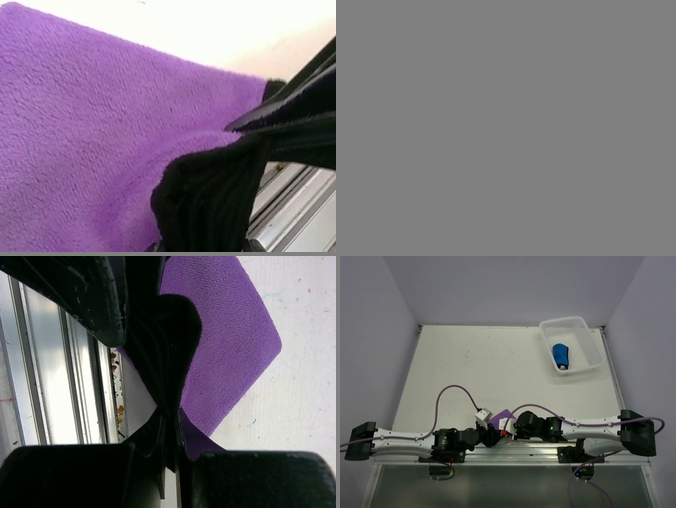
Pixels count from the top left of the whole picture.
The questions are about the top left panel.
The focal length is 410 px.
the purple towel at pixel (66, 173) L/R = left
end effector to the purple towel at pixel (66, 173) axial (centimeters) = 4
